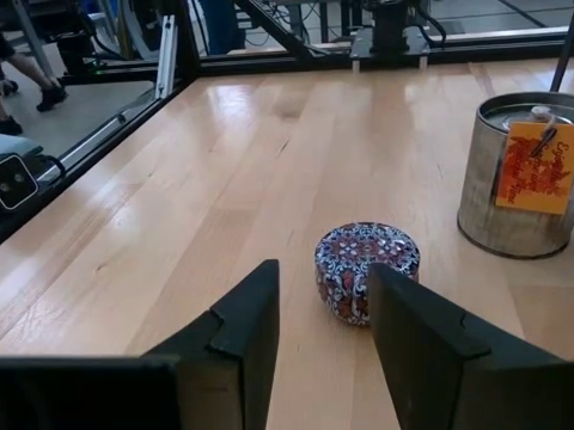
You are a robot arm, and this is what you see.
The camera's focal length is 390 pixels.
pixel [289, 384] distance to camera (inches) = 8.3
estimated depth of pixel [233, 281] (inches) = 11.1
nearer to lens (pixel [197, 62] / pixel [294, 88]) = pixel [294, 88]
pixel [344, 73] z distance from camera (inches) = 25.5
